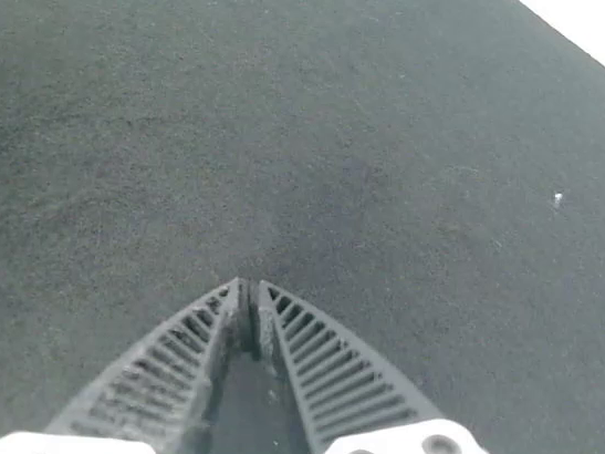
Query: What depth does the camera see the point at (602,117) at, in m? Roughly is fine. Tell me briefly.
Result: Depth: 0.28m.
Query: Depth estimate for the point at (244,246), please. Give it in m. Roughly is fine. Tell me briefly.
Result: That's 0.20m.
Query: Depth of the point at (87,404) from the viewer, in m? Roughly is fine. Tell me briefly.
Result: 0.09m.
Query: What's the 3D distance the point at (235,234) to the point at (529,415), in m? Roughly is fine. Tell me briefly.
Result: That's roughly 0.13m.
